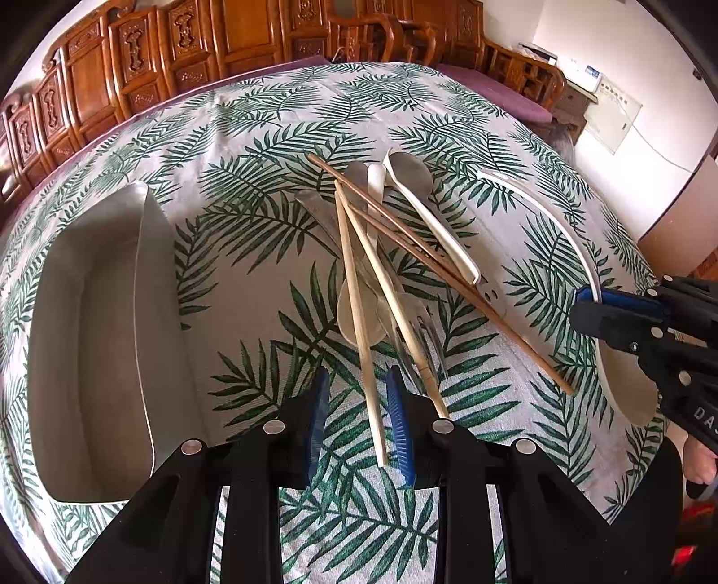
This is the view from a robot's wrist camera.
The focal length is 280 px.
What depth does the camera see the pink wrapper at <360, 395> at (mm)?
I can't see the pink wrapper here.
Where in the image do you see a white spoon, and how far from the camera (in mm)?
<431, 216>, 190 millimeters
